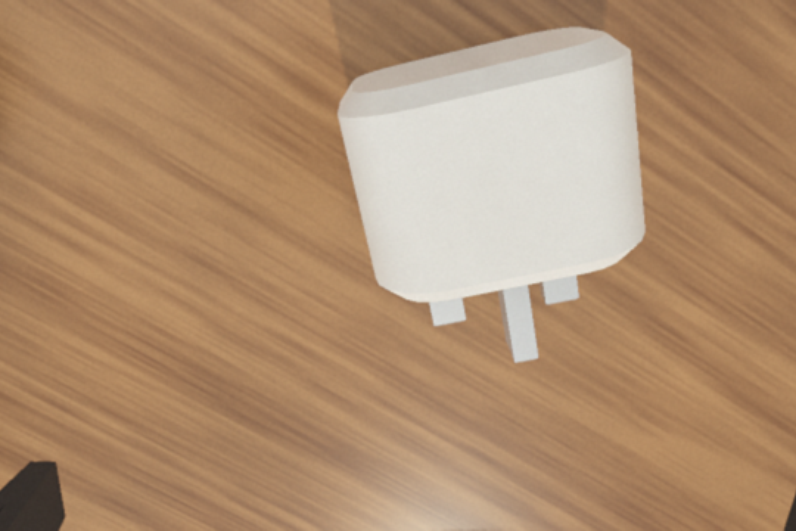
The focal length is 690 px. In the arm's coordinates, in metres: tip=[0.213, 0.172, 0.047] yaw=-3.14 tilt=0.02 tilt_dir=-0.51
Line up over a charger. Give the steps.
Charger: pixel (497, 171)
Where the gripper would land: (400, 283)
Offset right in the picture ~ 0.010 m
Offset up in the picture ~ 0.033 m
Picture right, in the arm's axes = (cos(yaw), sin(yaw)) = (cos(-3.14), sin(-3.14)) = (-1.000, -0.002)
Picture up, in the arm's axes = (-sin(yaw), cos(yaw)) = (0.002, -1.000)
Move = offset right * picture right + offset up * picture up = 0.010 * (-1.000, -0.002) + 0.033 * (0.002, -1.000) = (-0.010, -0.033) m
New position = tip + move = (0.213, 0.172) + (-0.010, -0.033) = (0.203, 0.139) m
Length of the move = sqrt((-0.010)**2 + (-0.033)**2) = 0.034 m
Lined up to begin with (within 0.02 m)? 0.034 >= 0.02, so no
